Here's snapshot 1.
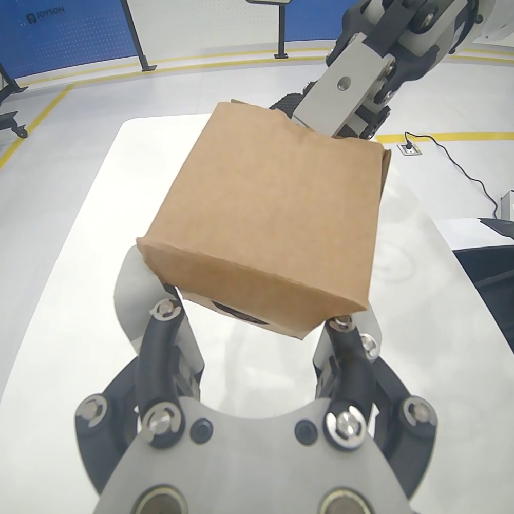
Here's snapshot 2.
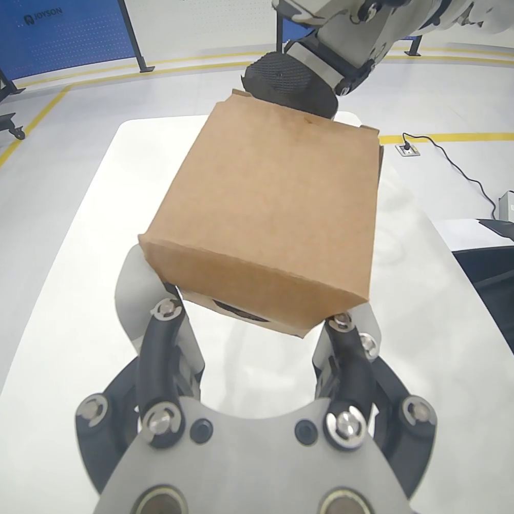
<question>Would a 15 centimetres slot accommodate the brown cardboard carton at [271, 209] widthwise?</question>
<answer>yes</answer>
